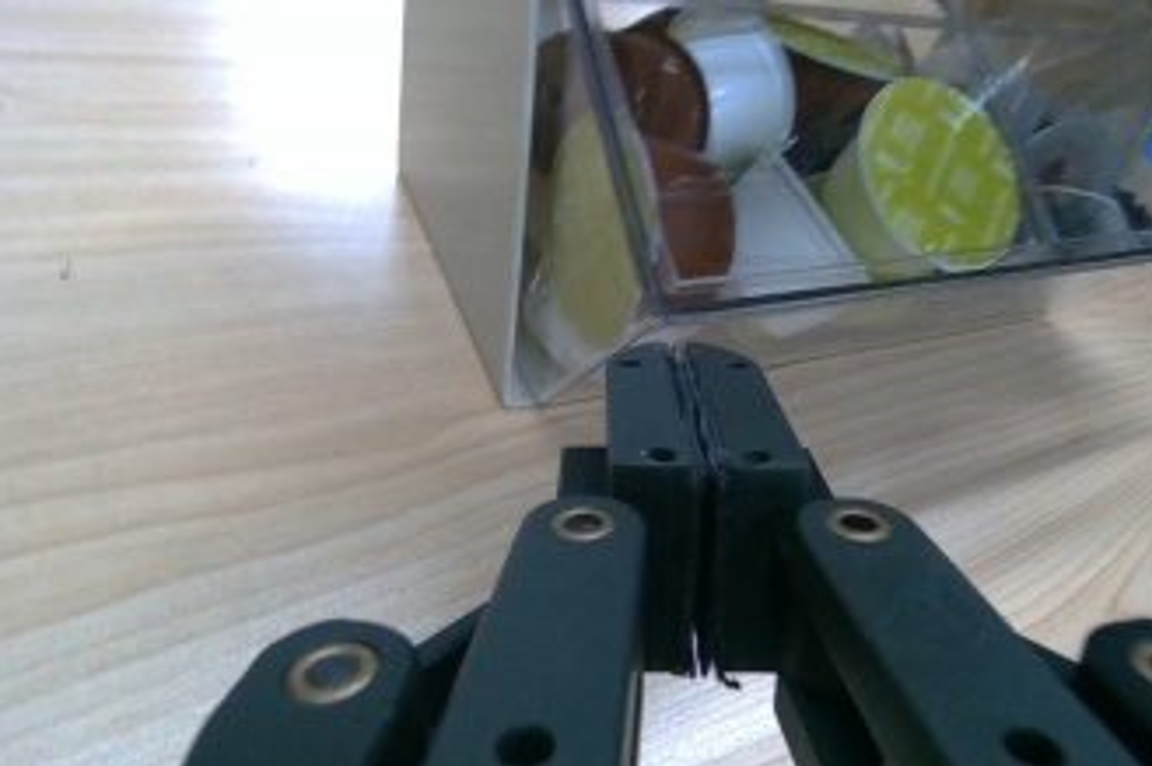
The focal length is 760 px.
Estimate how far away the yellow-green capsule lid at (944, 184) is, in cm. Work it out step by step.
True size ~ 5.2 cm
Opposite edges: (903, 82), (976, 264)
Size in the image = sqrt((976 - 903)**2 + (264 - 82)**2) = 196 px
Depth = focal length * true size / size in the image = 760 * 5.2 / 196 = 20.2 cm
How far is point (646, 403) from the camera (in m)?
0.099
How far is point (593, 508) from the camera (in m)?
0.079
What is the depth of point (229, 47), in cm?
31.6
